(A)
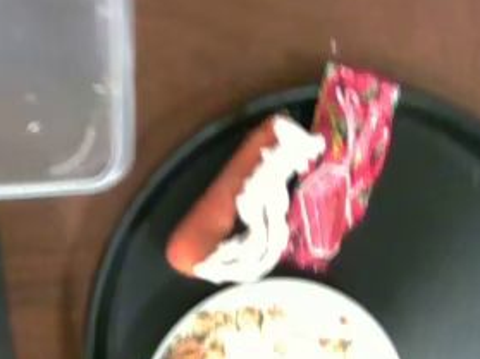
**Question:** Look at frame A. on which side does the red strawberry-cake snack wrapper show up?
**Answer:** Right.

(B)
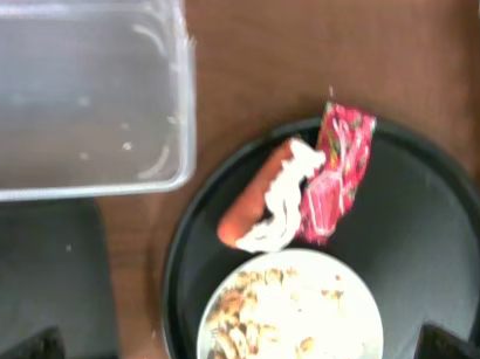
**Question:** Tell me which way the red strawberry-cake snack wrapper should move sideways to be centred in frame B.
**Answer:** Left.

